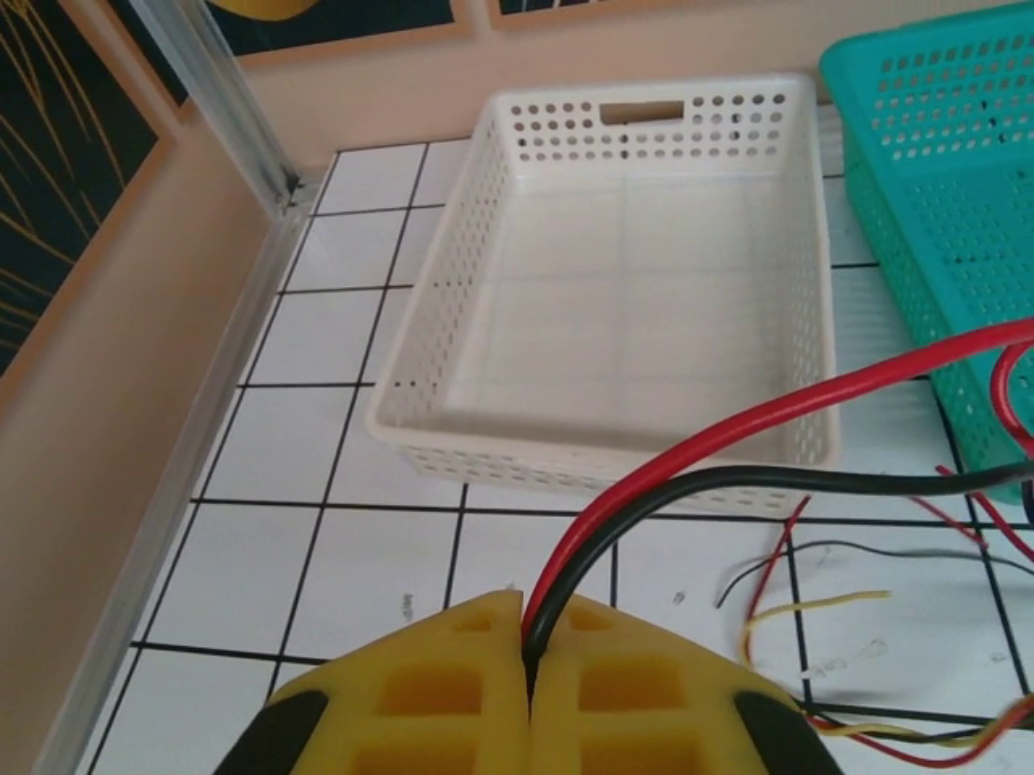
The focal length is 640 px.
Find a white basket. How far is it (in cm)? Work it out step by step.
Position in the image: (445, 444)
Edge pixels: (409, 301), (831, 276)
Apparent span = sqrt((831 - 409)^2 + (301 - 276)^2) = 423 px
Real span ≈ 25.5 cm
Depth = focal length * real span / apparent span = 640 * 25.5 / 423 = 38.6 cm
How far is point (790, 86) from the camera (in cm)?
47.2
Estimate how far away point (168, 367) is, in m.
0.537
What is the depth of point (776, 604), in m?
0.350
